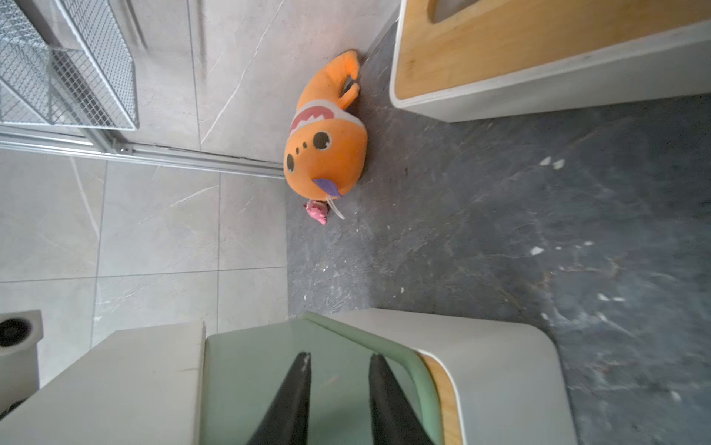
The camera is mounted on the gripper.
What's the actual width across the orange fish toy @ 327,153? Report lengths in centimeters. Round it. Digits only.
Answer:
10
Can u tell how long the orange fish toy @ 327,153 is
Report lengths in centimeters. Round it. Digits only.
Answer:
21
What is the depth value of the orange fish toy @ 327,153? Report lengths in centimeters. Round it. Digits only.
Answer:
30
